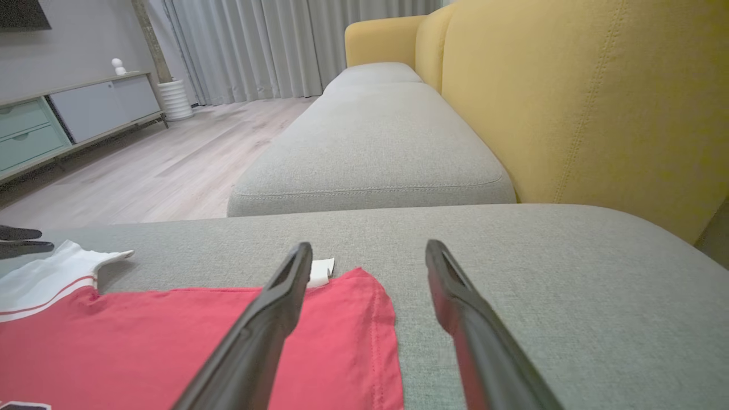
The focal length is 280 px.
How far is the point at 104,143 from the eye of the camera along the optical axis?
2307 millimetres

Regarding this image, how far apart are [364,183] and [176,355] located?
0.371m

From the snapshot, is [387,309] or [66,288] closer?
[387,309]

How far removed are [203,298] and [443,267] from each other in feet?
0.691

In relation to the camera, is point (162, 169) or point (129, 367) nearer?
point (129, 367)

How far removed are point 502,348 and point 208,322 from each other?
0.680 ft

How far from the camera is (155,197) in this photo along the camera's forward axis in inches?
51.91

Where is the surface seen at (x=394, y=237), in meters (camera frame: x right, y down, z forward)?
(0.032, 0.010, 0.297)

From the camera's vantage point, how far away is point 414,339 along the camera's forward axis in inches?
7.45

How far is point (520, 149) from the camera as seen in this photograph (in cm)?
50.9

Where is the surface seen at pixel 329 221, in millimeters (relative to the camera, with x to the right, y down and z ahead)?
(-43, -8, 341)

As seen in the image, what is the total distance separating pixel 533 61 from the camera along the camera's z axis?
46.2cm

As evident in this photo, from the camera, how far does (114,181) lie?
1566 millimetres

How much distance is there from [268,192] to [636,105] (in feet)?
1.820

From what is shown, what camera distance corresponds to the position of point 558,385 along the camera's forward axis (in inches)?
6.32

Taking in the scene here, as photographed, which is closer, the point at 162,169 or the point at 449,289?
the point at 449,289

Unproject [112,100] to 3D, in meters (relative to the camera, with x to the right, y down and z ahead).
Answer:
(-1.860, -0.941, 1.994)

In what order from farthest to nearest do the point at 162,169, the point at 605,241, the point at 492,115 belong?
the point at 162,169 → the point at 492,115 → the point at 605,241

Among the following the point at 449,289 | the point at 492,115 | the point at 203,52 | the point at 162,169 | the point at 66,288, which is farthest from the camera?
the point at 203,52

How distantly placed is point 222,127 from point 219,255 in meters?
2.507

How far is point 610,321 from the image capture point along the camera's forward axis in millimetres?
194

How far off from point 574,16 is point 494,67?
28.7cm

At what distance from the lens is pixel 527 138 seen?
0.486m
